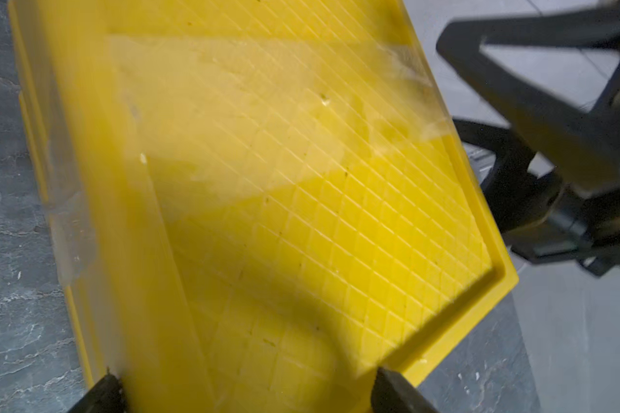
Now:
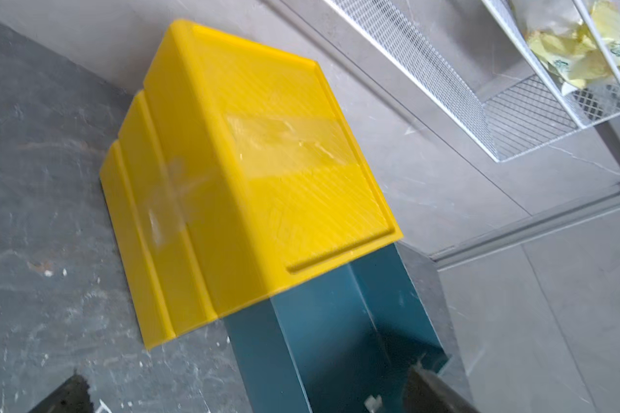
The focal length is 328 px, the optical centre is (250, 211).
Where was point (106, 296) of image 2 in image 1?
[35, 296]
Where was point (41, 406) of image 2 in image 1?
on the gripper
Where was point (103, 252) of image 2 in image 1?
[20, 233]
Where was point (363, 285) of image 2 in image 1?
hidden
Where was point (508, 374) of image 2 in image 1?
[562, 285]
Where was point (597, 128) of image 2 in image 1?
out of view
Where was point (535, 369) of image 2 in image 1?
[599, 279]
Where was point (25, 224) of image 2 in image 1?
out of view
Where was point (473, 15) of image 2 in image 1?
out of view
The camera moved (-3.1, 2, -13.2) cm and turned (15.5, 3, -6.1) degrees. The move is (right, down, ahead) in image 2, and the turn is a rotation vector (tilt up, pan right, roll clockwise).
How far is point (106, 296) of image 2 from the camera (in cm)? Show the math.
Same point in image 1: (35, 296)
Lens distortion: small
Without the rotation = (35, 296) rotated by (-15.5, -3, 6.1) degrees = (-30, 377)
Parallax in x = -30 - 106 = -136 px
Pixels from centre = -30 - 250 = -280 px
Depth = (focal length * move right - pixels from centre * move ahead) / parallax = (328 * (-3.1) - (-280) * (-13.2)) / (-136) = (-1016.8 - 3696) / (-136) = -4712.8 / (-136) = 34.7 cm
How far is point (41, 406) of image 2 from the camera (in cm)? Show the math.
Same point in image 1: it moves with the camera, so can't triangulate
Depth: about 7.8 cm
